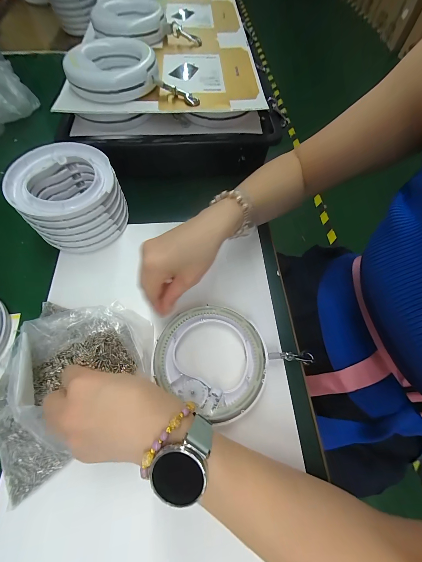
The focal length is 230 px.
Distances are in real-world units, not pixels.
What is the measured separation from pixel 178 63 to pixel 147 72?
109 mm

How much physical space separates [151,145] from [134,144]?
0.085ft

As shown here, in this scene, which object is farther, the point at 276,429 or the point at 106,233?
the point at 106,233

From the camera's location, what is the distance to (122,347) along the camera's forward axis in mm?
277

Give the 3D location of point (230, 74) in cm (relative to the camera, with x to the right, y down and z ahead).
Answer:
(3.2, -34.1, 38.0)

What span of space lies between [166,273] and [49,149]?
28.5cm

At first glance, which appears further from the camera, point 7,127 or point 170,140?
point 7,127

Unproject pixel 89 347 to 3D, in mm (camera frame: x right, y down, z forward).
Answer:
(-147, 80, 278)

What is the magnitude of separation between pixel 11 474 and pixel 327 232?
1447mm

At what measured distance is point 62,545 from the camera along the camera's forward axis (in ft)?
0.843

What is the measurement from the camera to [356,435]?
1.085ft

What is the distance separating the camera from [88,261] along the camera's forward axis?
383 mm

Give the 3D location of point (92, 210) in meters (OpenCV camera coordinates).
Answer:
(-0.156, -0.093, 0.303)

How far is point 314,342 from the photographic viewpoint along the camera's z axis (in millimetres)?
357

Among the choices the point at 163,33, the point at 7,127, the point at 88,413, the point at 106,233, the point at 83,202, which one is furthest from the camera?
the point at 7,127

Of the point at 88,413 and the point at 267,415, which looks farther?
the point at 267,415

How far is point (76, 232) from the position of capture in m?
0.311

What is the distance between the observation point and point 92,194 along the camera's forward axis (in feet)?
0.997

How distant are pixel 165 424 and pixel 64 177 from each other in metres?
0.356

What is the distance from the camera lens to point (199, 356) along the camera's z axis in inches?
11.20

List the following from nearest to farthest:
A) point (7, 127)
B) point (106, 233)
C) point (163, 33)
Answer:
point (106, 233), point (163, 33), point (7, 127)

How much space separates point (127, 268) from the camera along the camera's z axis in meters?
0.427

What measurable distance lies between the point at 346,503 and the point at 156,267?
0.248 m
